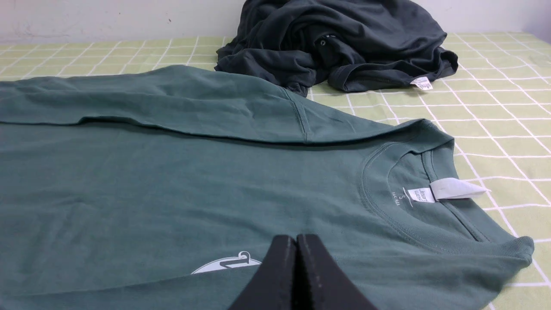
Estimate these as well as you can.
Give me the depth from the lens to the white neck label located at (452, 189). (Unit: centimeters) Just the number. 35.5
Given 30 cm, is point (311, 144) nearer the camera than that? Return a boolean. False
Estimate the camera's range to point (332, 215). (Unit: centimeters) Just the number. 33.1
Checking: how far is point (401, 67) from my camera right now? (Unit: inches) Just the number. 21.1
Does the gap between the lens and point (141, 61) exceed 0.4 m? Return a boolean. True
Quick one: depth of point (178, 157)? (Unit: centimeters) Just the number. 40.6
